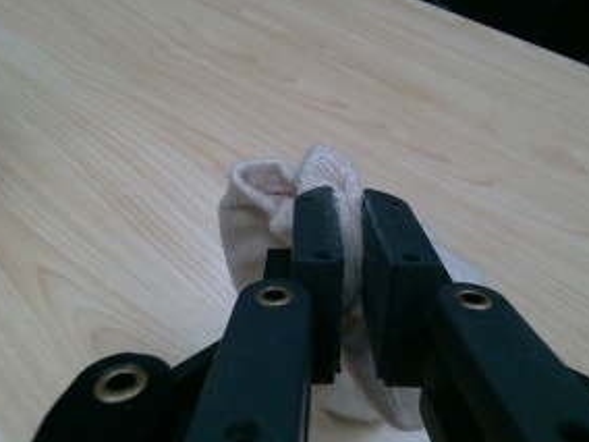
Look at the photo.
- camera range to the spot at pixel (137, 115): 30.3cm
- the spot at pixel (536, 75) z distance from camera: 39.4cm
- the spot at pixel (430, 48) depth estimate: 41.1cm
